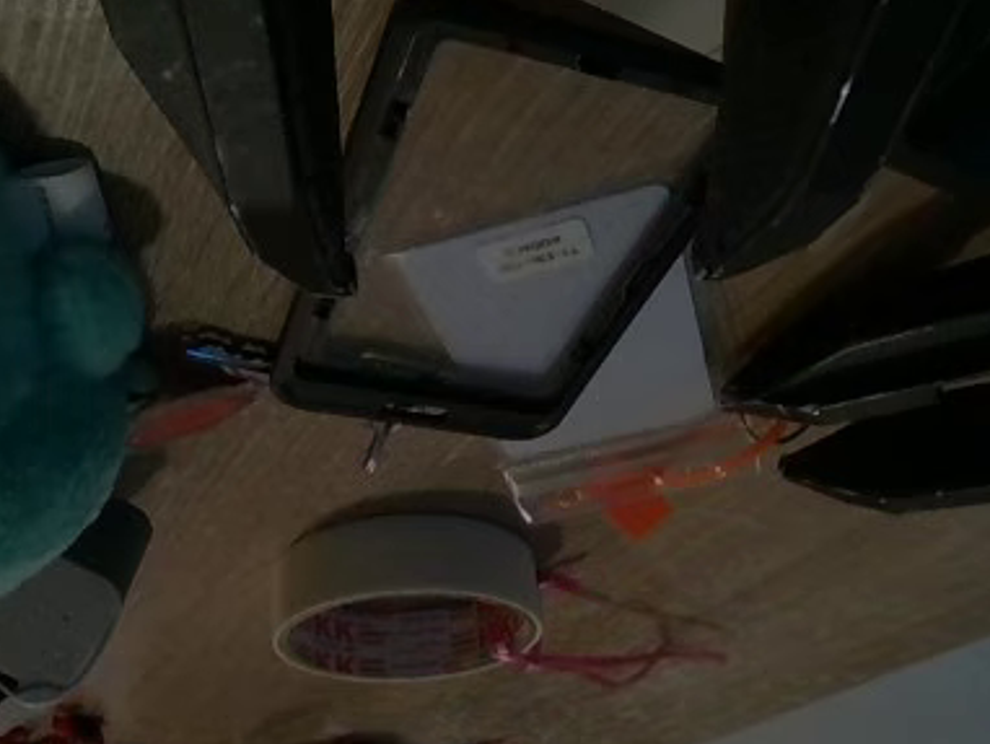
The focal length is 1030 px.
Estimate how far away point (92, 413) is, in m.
0.205
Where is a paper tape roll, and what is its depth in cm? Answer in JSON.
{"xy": [374, 592], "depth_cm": 32.6}
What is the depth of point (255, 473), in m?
0.302
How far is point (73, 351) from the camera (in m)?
0.195
